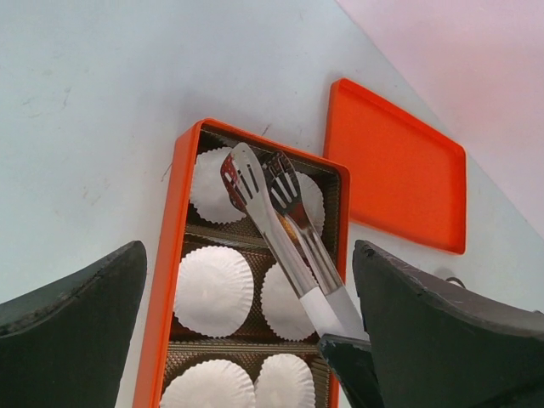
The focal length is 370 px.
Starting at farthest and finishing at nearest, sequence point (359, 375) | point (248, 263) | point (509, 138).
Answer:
point (509, 138) → point (248, 263) → point (359, 375)

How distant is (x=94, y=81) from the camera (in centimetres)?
34.5

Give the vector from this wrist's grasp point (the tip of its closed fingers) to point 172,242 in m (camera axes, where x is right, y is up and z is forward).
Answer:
(-0.080, -0.016, 0.172)

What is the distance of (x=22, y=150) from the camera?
30.2 cm

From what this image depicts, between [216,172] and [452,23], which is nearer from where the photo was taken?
[216,172]

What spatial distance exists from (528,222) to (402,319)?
0.875 m

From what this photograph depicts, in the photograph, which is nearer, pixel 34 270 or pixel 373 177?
pixel 34 270

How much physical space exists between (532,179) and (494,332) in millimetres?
788

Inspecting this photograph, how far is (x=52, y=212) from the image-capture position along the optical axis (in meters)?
0.309

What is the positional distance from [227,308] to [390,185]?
12.92 inches

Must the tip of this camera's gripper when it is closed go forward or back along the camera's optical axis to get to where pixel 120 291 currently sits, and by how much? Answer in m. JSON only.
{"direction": "back", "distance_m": 0.032}

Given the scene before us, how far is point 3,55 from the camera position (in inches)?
11.98

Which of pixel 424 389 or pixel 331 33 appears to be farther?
pixel 331 33

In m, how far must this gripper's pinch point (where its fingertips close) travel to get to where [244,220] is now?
0.245

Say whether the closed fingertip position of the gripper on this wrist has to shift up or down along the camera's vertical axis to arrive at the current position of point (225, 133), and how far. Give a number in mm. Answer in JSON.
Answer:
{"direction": "up", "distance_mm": 90}

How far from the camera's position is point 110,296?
0.355 feet

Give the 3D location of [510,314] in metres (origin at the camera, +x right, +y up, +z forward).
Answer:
(0.049, -0.023, 0.077)

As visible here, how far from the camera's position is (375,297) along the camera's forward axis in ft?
0.406

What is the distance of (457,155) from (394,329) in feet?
2.150

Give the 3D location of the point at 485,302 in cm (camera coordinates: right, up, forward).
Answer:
(4.9, -2.3, 8.6)

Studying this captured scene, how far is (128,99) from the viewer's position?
36.1 centimetres

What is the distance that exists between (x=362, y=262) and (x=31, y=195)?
0.292 meters

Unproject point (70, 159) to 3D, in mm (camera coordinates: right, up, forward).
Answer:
(-184, 41, 323)

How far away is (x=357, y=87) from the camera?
1.784 feet

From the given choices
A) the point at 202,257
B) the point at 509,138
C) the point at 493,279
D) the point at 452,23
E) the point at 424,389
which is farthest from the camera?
the point at 493,279

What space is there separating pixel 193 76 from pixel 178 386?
1.059 ft

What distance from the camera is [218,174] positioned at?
0.381m
